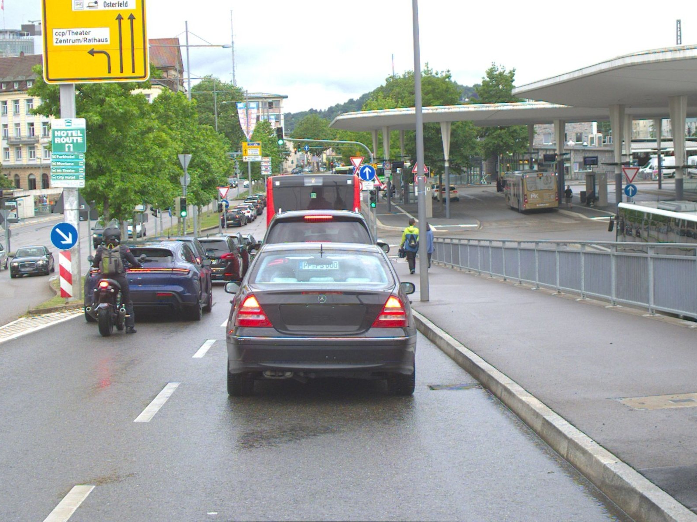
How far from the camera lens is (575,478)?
941 cm

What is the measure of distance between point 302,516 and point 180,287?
17.1 m

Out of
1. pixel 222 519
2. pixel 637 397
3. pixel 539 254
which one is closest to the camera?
pixel 222 519

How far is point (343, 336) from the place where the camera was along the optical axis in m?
12.6

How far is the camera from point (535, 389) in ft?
41.6

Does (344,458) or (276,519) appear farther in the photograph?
(344,458)

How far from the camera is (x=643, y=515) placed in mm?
7720

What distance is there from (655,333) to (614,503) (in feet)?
31.4

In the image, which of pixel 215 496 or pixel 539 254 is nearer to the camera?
pixel 215 496

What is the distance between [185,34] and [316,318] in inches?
834

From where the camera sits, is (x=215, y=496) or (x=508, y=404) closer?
(x=215, y=496)

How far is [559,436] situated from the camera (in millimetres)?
10583

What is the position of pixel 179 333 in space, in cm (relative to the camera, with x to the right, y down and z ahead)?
(-250, 107, 2207)

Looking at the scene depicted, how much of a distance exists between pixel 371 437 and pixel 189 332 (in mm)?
11316

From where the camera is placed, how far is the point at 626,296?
75.8 ft

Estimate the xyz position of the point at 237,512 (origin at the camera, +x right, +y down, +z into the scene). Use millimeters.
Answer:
(-598, 1352, 8054)

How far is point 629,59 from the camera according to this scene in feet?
153

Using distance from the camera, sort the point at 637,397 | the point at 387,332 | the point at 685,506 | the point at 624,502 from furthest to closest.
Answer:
the point at 387,332, the point at 637,397, the point at 624,502, the point at 685,506

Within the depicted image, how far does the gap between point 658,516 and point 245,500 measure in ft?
7.63

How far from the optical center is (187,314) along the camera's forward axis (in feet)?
88.3

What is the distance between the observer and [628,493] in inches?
318

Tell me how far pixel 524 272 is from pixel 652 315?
13.3m

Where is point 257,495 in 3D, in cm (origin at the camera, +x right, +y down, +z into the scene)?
(-52, 134, 857)
